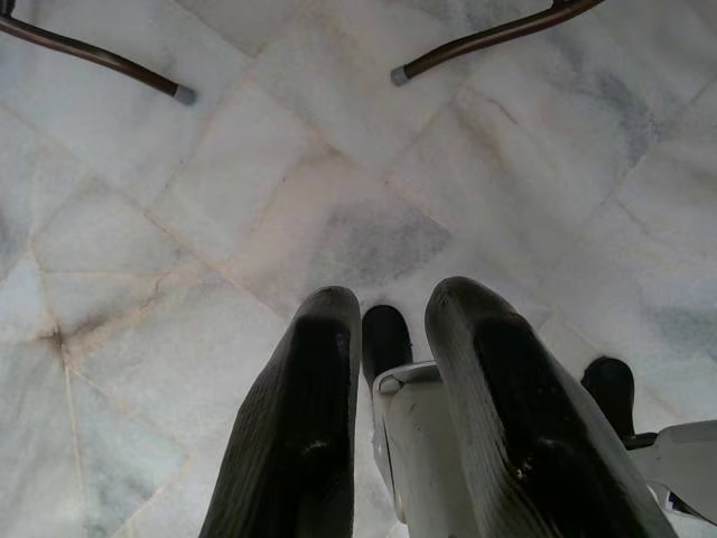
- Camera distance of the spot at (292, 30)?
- 68.3cm
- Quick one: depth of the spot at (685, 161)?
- 66.6cm
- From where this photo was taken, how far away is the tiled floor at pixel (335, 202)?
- 66.0cm
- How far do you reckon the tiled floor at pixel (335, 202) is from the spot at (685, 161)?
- 51.6cm
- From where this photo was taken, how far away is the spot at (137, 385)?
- 64.0cm
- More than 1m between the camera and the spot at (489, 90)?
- No
